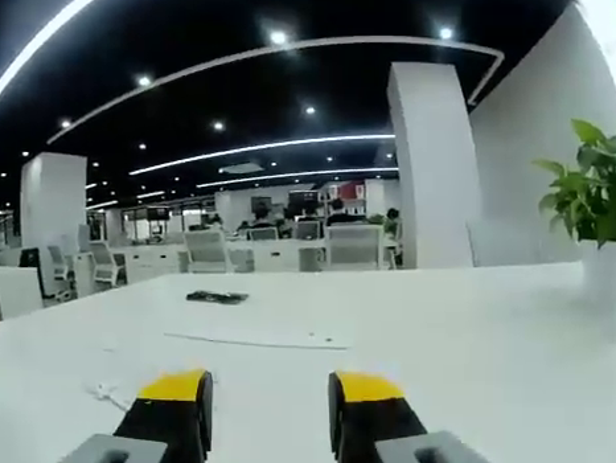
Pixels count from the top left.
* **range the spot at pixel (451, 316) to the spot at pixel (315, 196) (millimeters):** 4400
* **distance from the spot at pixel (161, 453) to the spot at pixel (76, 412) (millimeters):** 234
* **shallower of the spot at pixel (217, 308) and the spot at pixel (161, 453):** spot at pixel (161, 453)
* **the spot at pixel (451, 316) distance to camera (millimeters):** 430
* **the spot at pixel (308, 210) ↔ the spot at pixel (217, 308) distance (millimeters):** 4252
